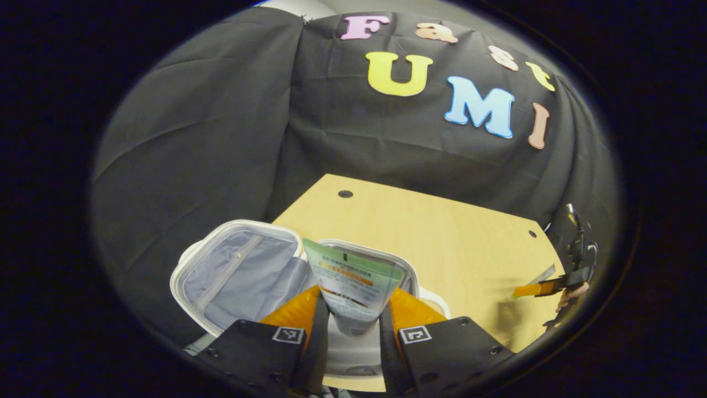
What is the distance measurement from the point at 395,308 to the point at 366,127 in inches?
41.33

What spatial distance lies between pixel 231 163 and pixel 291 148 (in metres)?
0.506

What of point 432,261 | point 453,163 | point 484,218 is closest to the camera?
point 432,261

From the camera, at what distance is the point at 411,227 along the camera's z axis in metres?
0.575

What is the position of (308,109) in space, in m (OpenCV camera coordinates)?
(-0.304, -0.720, 1.015)

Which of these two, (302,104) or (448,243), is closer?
(448,243)

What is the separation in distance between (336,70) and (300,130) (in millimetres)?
550

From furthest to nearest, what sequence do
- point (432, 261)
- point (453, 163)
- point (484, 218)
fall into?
point (453, 163) → point (484, 218) → point (432, 261)

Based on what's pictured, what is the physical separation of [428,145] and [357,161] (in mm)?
445

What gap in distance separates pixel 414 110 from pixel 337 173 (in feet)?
2.171

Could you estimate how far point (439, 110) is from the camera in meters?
0.782

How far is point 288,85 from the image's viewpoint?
946mm

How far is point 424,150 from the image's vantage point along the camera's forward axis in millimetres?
913

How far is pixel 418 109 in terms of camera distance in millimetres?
819

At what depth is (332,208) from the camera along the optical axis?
641 mm

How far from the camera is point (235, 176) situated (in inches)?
33.03

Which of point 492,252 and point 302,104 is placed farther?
point 302,104

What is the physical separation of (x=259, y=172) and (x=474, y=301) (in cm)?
129.9

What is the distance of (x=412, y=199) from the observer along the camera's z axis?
0.748 m

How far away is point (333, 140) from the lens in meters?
1.062

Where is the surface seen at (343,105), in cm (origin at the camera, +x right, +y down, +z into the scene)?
(-6.2, -68.5, 93.9)

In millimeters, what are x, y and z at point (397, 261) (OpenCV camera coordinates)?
(93, 139, 343)

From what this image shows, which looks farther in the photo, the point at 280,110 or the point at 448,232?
the point at 280,110
